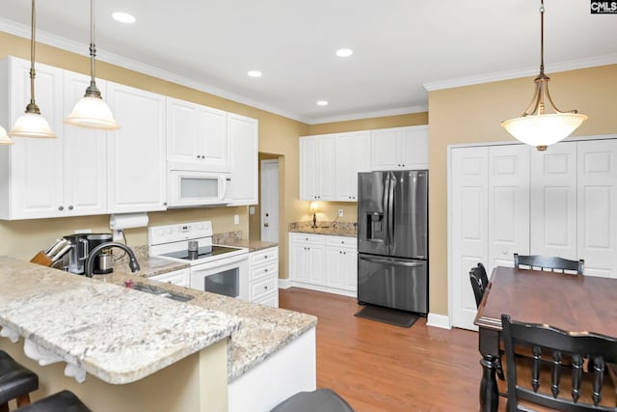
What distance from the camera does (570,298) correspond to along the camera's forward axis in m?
2.04

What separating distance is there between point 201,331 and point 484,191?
350 centimetres

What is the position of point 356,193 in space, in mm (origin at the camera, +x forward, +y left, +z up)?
(5074, -708, 186)

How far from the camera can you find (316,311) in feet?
14.4

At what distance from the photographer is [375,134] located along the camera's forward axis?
4.88 meters

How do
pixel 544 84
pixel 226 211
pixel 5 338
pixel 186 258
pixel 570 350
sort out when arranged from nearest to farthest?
pixel 570 350, pixel 5 338, pixel 544 84, pixel 186 258, pixel 226 211

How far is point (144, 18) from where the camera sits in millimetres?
2396

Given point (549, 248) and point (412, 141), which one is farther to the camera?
point (412, 141)

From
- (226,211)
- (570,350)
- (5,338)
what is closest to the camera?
(570,350)

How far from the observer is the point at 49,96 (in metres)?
2.36

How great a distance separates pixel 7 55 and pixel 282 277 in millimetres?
4105

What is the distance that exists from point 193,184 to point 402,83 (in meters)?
2.53

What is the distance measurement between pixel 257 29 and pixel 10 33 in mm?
1755

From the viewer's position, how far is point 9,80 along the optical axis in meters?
2.18

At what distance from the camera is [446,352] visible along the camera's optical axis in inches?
127

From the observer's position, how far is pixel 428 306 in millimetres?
4086

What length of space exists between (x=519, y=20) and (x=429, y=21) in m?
0.64

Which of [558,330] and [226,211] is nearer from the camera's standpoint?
[558,330]

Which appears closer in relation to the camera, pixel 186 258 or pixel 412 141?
pixel 186 258

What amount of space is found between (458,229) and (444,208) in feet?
0.90

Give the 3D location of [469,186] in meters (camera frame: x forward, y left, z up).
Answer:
(3.68, -1.74, 0.21)

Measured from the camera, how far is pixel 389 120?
5125mm

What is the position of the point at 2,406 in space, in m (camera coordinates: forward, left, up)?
(1.36, 1.22, -0.80)
